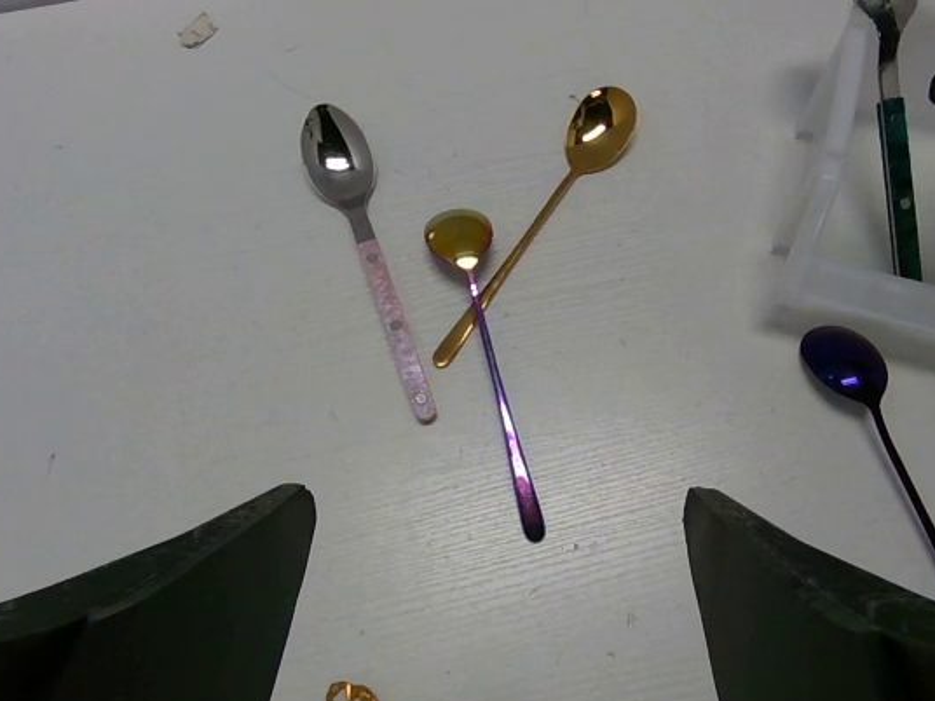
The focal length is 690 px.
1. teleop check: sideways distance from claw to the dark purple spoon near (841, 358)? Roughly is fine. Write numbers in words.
eighteen centimetres to the right
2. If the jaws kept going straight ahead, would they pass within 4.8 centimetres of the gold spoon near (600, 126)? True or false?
false
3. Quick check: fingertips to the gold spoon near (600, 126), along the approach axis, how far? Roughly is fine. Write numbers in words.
thirty-two centimetres
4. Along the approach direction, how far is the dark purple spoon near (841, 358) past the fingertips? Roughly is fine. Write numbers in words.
eighteen centimetres
